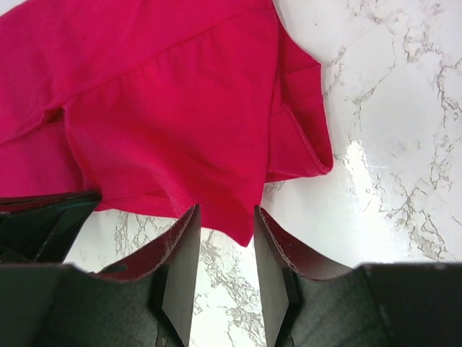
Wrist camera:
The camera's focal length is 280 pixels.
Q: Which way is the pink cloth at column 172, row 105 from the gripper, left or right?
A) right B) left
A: B
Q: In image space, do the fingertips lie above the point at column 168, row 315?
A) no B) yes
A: B
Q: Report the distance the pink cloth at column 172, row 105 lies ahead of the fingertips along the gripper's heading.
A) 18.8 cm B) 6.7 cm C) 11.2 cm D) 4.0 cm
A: C
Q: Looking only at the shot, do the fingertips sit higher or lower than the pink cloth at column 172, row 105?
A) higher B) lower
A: B
